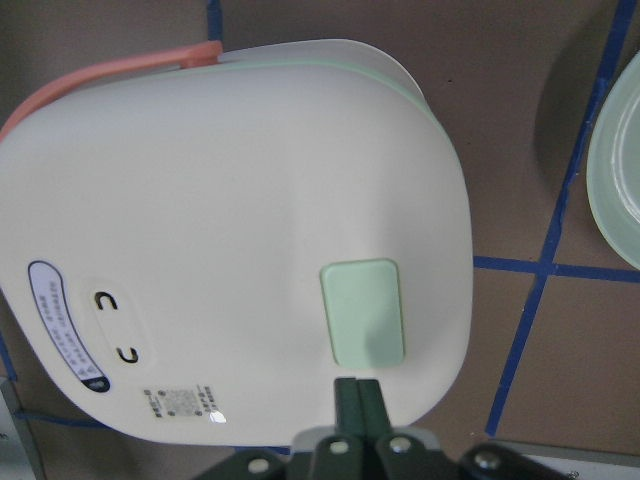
Q1. Is it more than 20 inches from the camera to the point at (28, 58)? (yes/no)
A1. no

Q2. Need depth of the point at (320, 447) from the camera. Report lengths in inches.
A2. 4.5

Q3. Can you estimate how far the point at (377, 396) is from the point at (80, 339)? Report lengths in inches.
A3. 4.6

Q4. So how far away from us is the point at (322, 83) in this picture? Report lengths in inches.
A4. 5.6

Q5. Please determine how far apart the point at (322, 83) and the point at (84, 385) are. Report lengths in inches.
A5. 6.1

Q6. whether the point at (315, 157) is farther from the viewer than the point at (84, 385)
(yes/no)
A6. no

